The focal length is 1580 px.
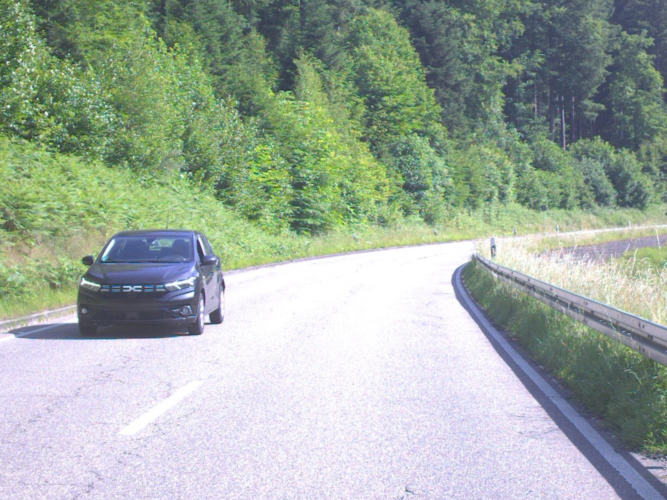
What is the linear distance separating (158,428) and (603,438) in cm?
339

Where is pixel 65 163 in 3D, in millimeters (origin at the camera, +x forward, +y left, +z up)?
(39223, 6646, 2132)

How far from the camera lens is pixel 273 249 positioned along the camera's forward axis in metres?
61.0

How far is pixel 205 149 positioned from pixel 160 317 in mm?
44323

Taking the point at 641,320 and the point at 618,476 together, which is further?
the point at 641,320

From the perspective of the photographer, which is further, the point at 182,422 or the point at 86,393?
the point at 86,393

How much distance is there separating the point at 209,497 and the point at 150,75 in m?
48.1

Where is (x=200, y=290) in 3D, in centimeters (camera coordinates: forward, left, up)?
(2284, 192, -59)

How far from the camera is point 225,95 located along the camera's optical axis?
240 feet

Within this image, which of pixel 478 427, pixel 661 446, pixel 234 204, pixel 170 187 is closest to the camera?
pixel 661 446

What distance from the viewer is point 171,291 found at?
2288 cm

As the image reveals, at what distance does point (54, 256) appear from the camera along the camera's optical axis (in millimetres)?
31337

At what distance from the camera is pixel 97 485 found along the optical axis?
9.51 metres

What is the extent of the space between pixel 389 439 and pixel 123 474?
2502 millimetres

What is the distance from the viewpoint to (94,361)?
18361 millimetres

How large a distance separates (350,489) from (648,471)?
6.96 ft

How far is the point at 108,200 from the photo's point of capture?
37887mm

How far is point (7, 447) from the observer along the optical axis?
11065 mm

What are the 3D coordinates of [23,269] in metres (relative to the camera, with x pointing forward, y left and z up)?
(25.57, 5.00, -0.32)

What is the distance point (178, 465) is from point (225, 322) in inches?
604

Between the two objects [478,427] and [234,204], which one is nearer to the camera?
[478,427]

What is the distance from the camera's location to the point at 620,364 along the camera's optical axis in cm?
1360

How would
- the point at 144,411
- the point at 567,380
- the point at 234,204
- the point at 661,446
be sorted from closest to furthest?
the point at 661,446 → the point at 144,411 → the point at 567,380 → the point at 234,204
